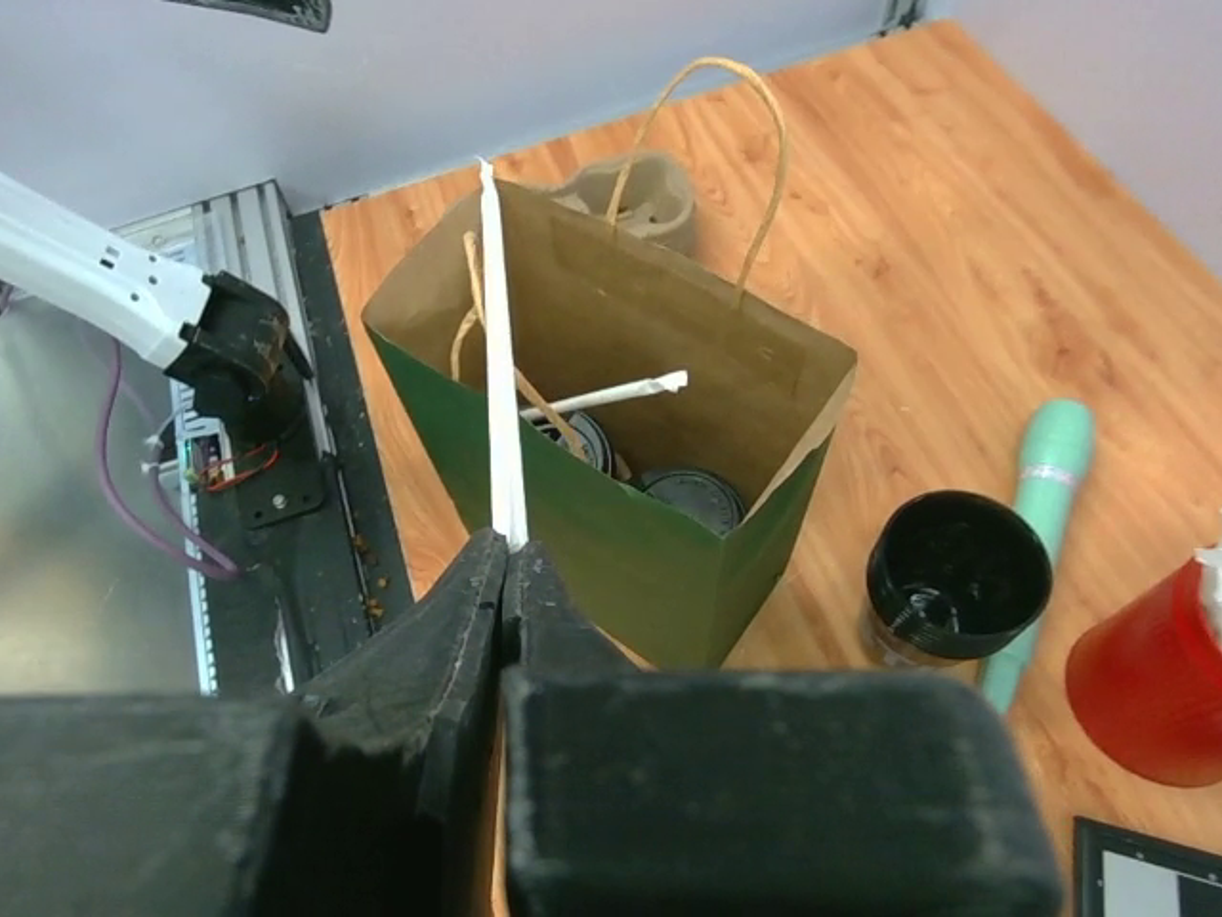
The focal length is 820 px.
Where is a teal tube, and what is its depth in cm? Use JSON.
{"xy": [1058, 440], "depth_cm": 57.2}
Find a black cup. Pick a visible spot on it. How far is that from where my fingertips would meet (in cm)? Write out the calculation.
Where the fingertips would meet: pixel (508, 553), depth: about 14.9 cm
Black cup: pixel (957, 568), depth: about 51.0 cm
Forward = object depth - fingertip depth = 51.0 - 14.9 = 36.1 cm
Right of the fingertips: about 26.6 cm
Down from the fingertips: about 5.4 cm
Total distance = sqrt(forward^2 + right^2 + down^2) = sqrt(36.1^2 + 26.6^2 + 5.4^2) = 45.2 cm
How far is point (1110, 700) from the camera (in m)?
0.479
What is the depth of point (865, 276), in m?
0.715
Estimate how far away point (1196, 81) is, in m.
0.642
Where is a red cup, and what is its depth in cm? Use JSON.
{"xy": [1177, 715], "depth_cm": 43.0}
